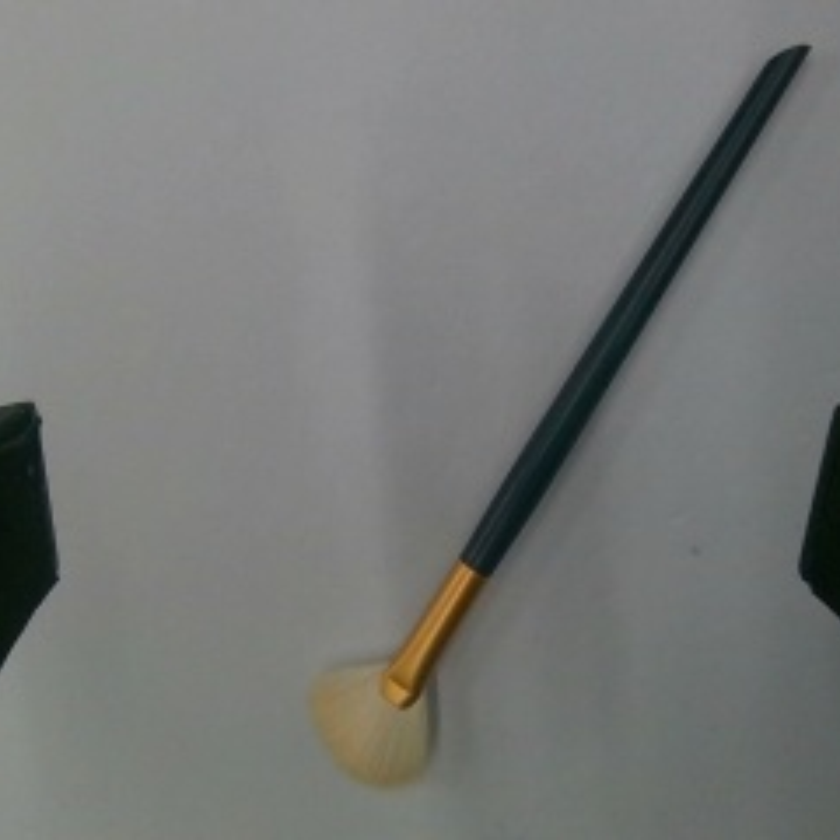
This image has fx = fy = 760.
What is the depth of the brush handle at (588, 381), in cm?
13.9
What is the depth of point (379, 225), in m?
0.162
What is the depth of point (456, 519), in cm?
16.5
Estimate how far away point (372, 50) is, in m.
0.157
